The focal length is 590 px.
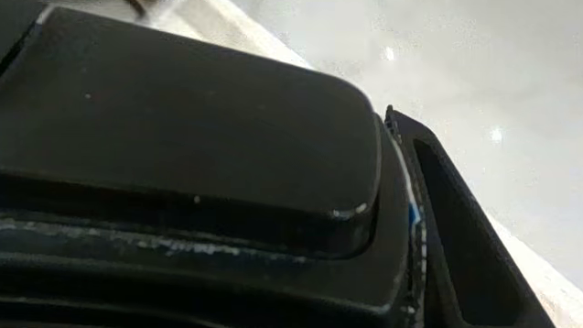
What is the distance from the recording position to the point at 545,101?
14.68 inches

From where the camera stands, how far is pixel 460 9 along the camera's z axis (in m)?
0.39

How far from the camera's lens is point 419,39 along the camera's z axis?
428mm

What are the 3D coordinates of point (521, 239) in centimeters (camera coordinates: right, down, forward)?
(16.4, 5.4, 42.6)

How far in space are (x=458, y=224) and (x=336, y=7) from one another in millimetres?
404

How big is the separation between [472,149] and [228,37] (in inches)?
10.05

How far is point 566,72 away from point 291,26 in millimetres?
243

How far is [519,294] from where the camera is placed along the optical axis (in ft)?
0.27

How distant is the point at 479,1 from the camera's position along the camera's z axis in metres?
0.38

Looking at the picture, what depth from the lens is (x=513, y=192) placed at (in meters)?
0.42

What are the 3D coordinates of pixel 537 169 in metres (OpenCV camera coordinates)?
(0.164, 0.004, 0.397)

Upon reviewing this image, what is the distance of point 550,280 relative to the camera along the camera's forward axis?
41.0 cm

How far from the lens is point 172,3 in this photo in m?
0.57

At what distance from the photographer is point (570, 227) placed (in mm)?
394

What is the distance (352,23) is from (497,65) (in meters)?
0.13

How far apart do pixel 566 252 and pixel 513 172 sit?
2.49 inches

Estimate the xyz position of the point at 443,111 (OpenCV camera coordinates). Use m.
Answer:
(0.111, -0.039, 0.435)
